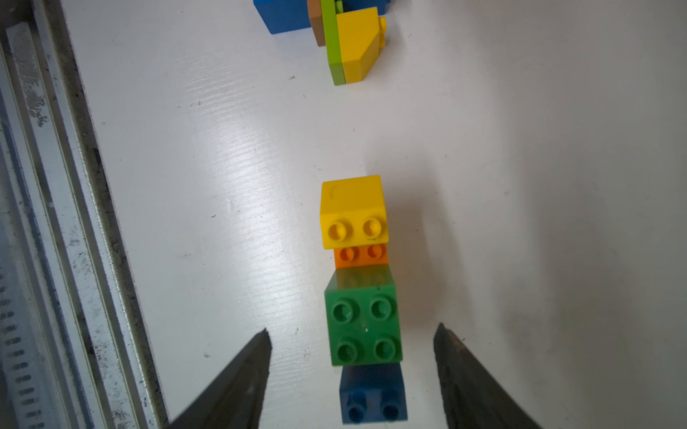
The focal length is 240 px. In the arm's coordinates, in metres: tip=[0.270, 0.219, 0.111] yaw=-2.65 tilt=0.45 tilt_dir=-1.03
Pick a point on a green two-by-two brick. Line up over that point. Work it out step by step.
Green two-by-two brick: at (362, 320)
Spot straight below the gripper: (348, 328)
Gap right in the picture ≈ 0.006 m
Gap up in the picture ≈ 0.003 m
Picture right, in the arm's axes = (cos(yaw), sin(yaw)) = (cos(-2.65), sin(-2.65)) = (-0.882, -0.472)
Picture up, in the arm's axes = (-sin(yaw), cos(yaw)) = (0.472, -0.882)
Move = gap right × picture right + gap up × picture up = 0.006 × (-0.882, -0.472) + 0.003 × (0.472, -0.882) = (-0.004, -0.005) m
Target = tip + move = (0.270, 0.219) + (-0.004, -0.005) = (0.266, 0.214) m
Length of the move = √((-0.004)² + (-0.005)²) = 0.006 m
Lined up before moving (within 0.02 m)? 0.006 < 0.02, so yes
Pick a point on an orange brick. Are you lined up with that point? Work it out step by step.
Orange brick: at (360, 256)
Spot straight below the gripper: (348, 328)
Gap right in the picture ≈ 0.006 m
Gap up in the picture ≈ 0.026 m
Picture right, in the arm's axes = (cos(yaw), sin(yaw)) = (cos(-2.65), sin(-2.65)) = (-0.882, -0.472)
Picture up, in the arm's axes = (-sin(yaw), cos(yaw)) = (0.472, -0.882)
Move = gap right × picture right + gap up × picture up = 0.006 × (-0.882, -0.472) + 0.026 × (0.472, -0.882) = (0.007, -0.026) m
Target = tip + move = (0.270, 0.219) + (0.007, -0.026) = (0.277, 0.193) m
Length of the move = √(0.007² + (-0.026)²) = 0.027 m
Lined up (within 0.02 m)? 0.027 ≥ 0.02, so no
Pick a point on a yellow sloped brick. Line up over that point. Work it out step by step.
Yellow sloped brick: at (352, 207)
Spot straight below the gripper: (348, 328)
Gap right in the picture ≈ 0.001 m
Gap up in the picture ≈ 0.053 m
Picture right, in the arm's axes = (cos(yaw), sin(yaw)) = (cos(-2.65), sin(-2.65)) = (-0.882, -0.472)
Picture up, in the arm's axes = (-sin(yaw), cos(yaw)) = (0.472, -0.882)
Move = gap right × picture right + gap up × picture up = 0.001 × (-0.882, -0.472) + 0.053 × (0.472, -0.882) = (0.024, -0.047) m
Target = tip + move = (0.270, 0.219) + (0.024, -0.047) = (0.294, 0.172) m
Length of the move = √(0.024² + (-0.047)²) = 0.053 m
Lined up before moving (within 0.02 m)? 0.053 ≥ 0.02, so no
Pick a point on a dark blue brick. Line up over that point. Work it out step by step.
Dark blue brick: at (371, 393)
Spot straight below the gripper: (348, 328)
Gap right in the picture ≈ 0.012 m
Gap up in the picture ≈ -0.033 m
Picture right, in the arm's axes = (cos(yaw), sin(yaw)) = (cos(-2.65), sin(-2.65)) = (-0.882, -0.472)
Picture up, in the arm's axes = (-sin(yaw), cos(yaw)) = (0.472, -0.882)
Move = gap right × picture right + gap up × picture up = 0.012 × (-0.882, -0.472) + (-0.033) × (0.472, -0.882) = (-0.026, 0.023) m
Target = tip + move = (0.270, 0.219) + (-0.026, 0.023) = (0.244, 0.242) m
Length of the move = √((-0.026)² + 0.023²) = 0.035 m
Lined up before moving (within 0.02 m)? 0.035 ≥ 0.02, so no
